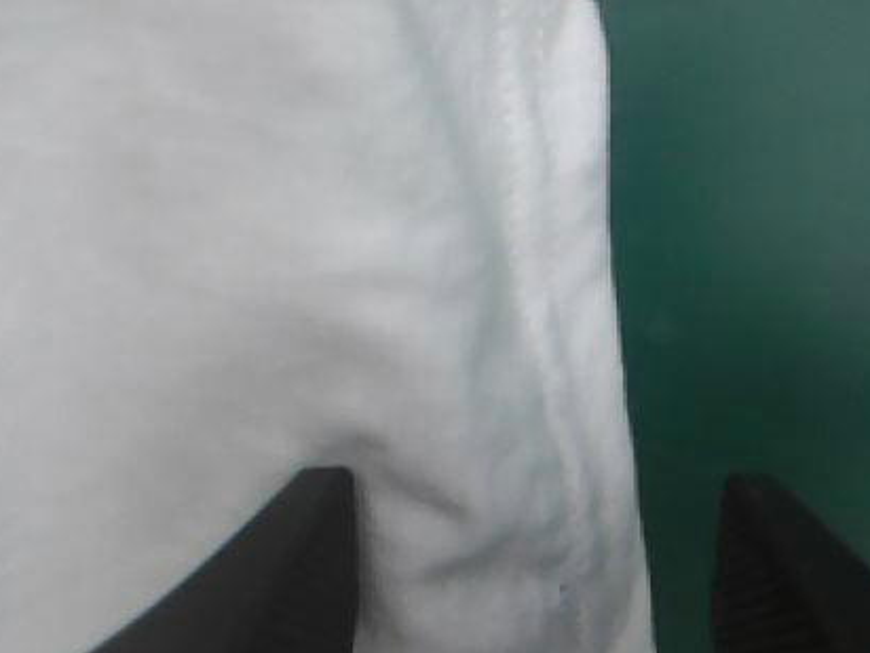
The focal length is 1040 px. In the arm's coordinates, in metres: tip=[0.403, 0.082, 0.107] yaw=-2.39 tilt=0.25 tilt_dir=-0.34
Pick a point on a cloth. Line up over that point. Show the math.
Cloth: pixel (227, 199)
Where the gripper would land: (538, 531)
Offset right in the picture ≈ -0.037 m
Offset up in the picture ≈ 0.039 m
Picture right, in the arm's axes = (cos(yaw), sin(yaw)) = (cos(-2.39), sin(-2.39)) = (-0.731, -0.683)
Picture up, in the arm's axes = (-sin(yaw), cos(yaw)) = (0.683, -0.731)
Move = offset right × picture right + offset up × picture up = -0.037 × (-0.731, -0.683) + 0.039 × (0.683, -0.731) = (0.054, -0.003) m
New position = tip + move = (0.403, 0.082) + (0.054, -0.003) = (0.457, 0.079) m
Distance to move = √(0.054² + (-0.003)²) = 0.054 m
Lined up before moving (within 0.02 m)? 0.054 ≥ 0.02, so no
